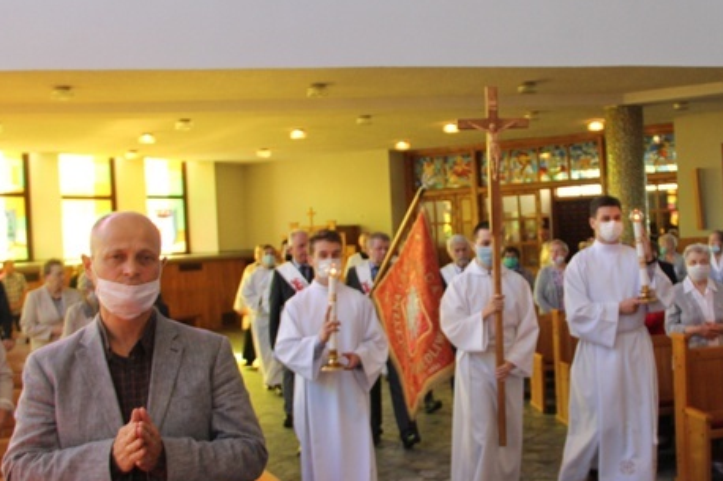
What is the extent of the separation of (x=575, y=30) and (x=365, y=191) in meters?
9.81

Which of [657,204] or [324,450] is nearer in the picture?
[324,450]

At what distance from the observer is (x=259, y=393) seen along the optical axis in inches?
456

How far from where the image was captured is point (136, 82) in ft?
33.7

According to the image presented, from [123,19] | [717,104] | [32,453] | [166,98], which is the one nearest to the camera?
[32,453]

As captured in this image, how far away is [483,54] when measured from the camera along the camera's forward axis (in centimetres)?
990

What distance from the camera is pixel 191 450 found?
7.64 feet

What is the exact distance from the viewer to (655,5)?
1012 centimetres

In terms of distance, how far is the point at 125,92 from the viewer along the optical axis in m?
11.0

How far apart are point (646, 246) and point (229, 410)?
4.48m

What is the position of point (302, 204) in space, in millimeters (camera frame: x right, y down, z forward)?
(-1189, -736, 20511)

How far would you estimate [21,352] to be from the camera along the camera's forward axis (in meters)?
8.62

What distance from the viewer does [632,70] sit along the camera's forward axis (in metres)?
10.5

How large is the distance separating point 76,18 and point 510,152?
10255 millimetres

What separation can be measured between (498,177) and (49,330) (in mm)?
4723

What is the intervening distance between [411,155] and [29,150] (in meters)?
6.88

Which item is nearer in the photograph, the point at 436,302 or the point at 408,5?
the point at 436,302

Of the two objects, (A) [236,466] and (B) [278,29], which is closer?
(A) [236,466]

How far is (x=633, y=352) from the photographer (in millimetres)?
5927

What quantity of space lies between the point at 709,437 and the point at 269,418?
492 centimetres

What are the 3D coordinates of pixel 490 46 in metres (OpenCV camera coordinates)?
(1.28, -1.94, 9.91)

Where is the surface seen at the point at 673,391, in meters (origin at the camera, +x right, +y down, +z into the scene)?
(2.27, 1.11, 7.09)

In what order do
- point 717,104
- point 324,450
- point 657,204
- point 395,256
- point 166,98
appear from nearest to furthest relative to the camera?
point 324,450
point 395,256
point 166,98
point 717,104
point 657,204
